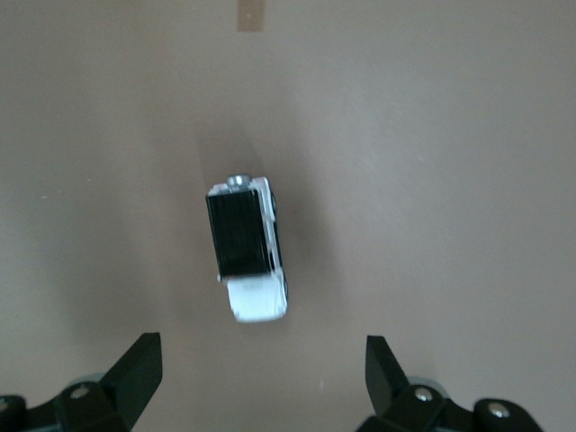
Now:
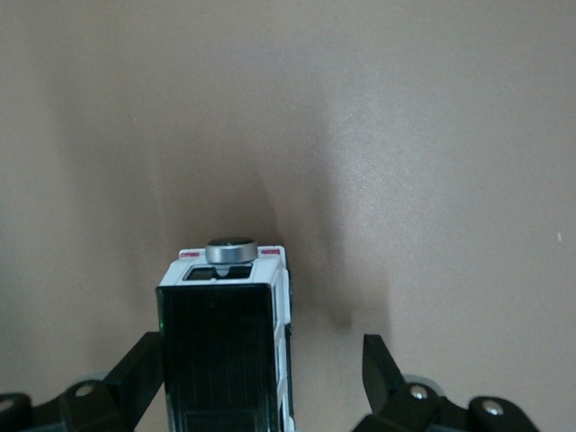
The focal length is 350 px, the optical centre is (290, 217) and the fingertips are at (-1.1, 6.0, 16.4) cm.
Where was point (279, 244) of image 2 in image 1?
[264, 176]
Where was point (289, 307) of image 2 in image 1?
[272, 210]
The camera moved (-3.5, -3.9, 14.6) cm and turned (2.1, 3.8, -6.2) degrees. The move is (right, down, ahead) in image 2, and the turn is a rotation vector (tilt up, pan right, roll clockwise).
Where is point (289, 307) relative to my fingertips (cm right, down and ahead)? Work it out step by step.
In image 1: (272, 210)
Lens distortion: small
Without the rotation = (272, 210) rotated by (-2.1, -3.8, 6.2) degrees = (249, 220)
Disparity in y = 220 − 307 = -87 px
Pixels from centre = 220 − 217 = 3 px
Depth = (focal length × move down − pixels from centre × move ahead) ÷ disparity = (350 × (-3.9) − 3 × 14.6) ÷ (-87) = (-1365 − 43.8) ÷ (-87) = -1408.8 ÷ (-87) = 16.2 cm
Right of the camera = (x − centre x) × depth ÷ focal length = (289 − 290) × 16.2 ÷ 350 = 0.0 cm
Down from the camera = (y − centre y) × depth ÷ focal length = (307 − 217) × 16.2 ÷ 350 = 4.2 cm
Offset = (right, down, depth) − fingertips = (0.0, 4.2, 16.2) − (-1.1, 6.0, 16.4) = (1.1, -1.8, -0.2) cm
Between the fingers? no
